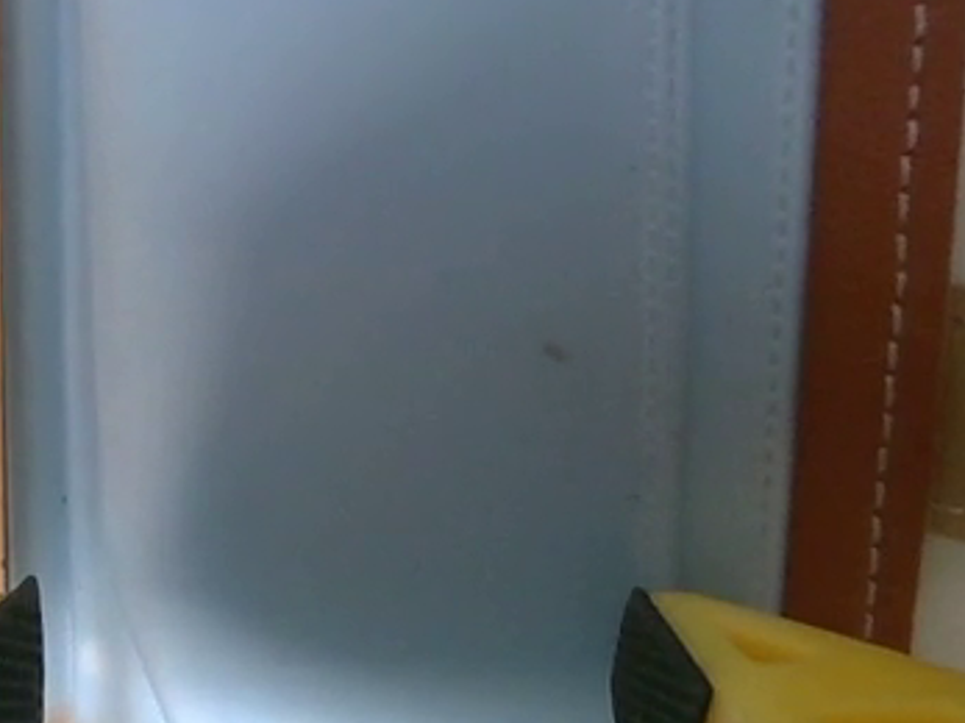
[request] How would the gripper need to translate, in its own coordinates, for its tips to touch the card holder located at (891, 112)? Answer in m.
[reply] The fingertips need to go 0.046 meters right, 0.043 meters up and 0.015 meters forward.
